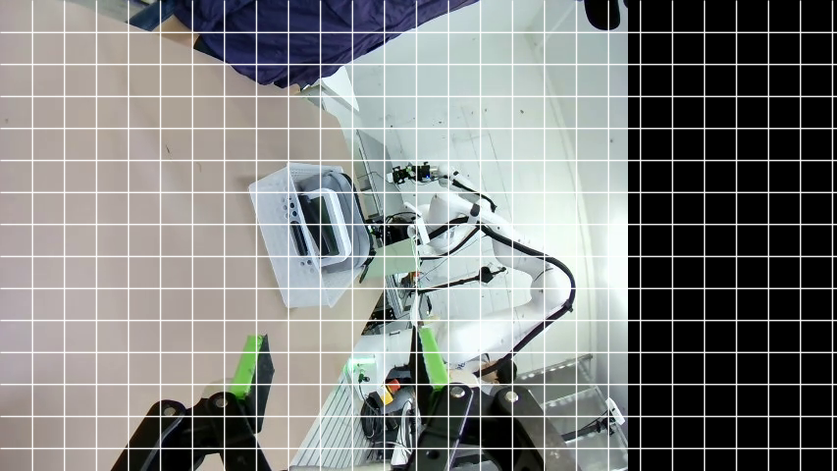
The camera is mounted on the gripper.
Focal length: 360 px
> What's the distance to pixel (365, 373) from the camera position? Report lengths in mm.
Around 1031 mm.
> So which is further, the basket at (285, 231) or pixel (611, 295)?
Pixel (611, 295), it's more distant.
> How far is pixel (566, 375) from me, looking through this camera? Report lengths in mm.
I'd estimate 2877 mm.
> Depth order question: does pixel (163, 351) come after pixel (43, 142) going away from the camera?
yes
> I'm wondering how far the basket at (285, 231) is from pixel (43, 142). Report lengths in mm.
About 337 mm.
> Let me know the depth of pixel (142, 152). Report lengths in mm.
Roughly 329 mm from the viewpoint.
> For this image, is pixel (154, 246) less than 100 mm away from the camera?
no
